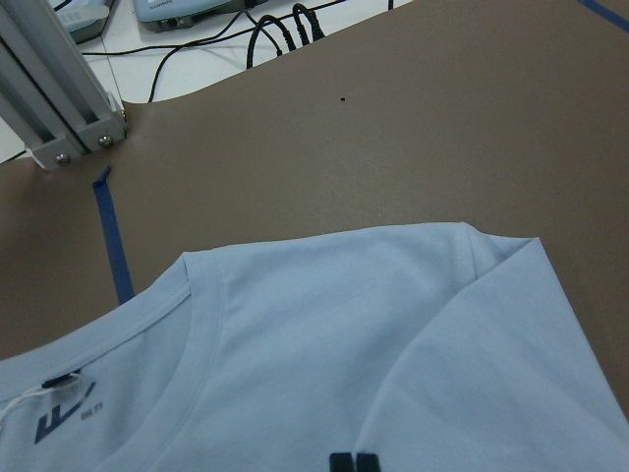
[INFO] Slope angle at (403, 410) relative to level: 6 deg
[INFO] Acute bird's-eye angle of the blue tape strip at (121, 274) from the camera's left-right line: 69 deg
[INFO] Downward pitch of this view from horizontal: 56 deg
